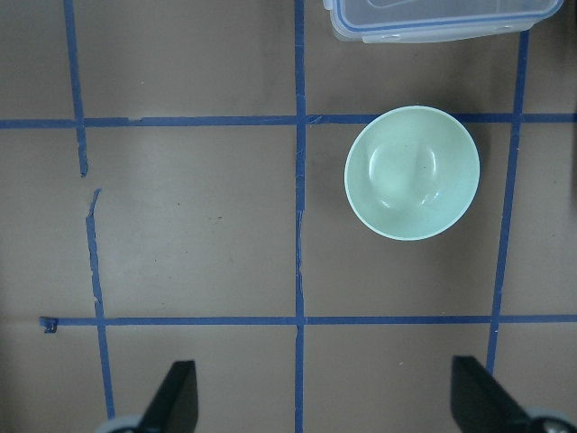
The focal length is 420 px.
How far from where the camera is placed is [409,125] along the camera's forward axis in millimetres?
448

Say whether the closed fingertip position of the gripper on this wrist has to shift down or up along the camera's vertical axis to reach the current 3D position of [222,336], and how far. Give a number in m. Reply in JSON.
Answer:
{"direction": "down", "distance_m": 0.091}

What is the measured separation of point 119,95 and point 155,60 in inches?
2.18

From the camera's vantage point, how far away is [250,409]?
54.6 centimetres

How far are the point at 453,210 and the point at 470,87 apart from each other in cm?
13.9

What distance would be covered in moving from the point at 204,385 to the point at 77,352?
165mm

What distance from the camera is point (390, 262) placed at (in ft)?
1.645

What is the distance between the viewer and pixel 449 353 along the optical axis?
526 mm

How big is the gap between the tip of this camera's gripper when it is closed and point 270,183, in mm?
338

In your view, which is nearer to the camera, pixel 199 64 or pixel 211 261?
pixel 199 64

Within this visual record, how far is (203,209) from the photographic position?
19.28 inches

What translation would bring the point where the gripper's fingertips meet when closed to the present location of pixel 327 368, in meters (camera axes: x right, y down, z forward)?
(0.035, 0.135, 0.371)

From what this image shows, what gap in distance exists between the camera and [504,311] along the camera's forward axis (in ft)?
1.684

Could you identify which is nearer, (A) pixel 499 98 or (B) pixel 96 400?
(A) pixel 499 98

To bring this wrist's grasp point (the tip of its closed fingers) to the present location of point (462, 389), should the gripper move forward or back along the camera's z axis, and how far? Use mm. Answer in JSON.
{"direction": "back", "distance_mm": 25}

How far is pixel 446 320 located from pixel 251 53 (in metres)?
0.389

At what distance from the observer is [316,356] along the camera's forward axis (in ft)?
1.733

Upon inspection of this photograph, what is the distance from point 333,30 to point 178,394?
1.369 ft

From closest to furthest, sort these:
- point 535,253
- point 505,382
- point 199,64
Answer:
1. point 199,64
2. point 535,253
3. point 505,382

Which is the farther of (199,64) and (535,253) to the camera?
(535,253)

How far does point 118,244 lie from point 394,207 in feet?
1.071

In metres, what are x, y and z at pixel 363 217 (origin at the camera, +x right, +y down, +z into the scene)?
(0.077, 0.001, 0.438)

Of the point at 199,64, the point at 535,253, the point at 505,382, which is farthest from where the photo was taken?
the point at 505,382

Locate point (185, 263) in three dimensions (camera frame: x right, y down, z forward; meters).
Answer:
(-0.126, 0.057, 0.504)

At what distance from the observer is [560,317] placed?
51.4cm

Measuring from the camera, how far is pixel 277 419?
54.8 centimetres

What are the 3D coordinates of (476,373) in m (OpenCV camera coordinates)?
(0.057, 0.049, 0.129)
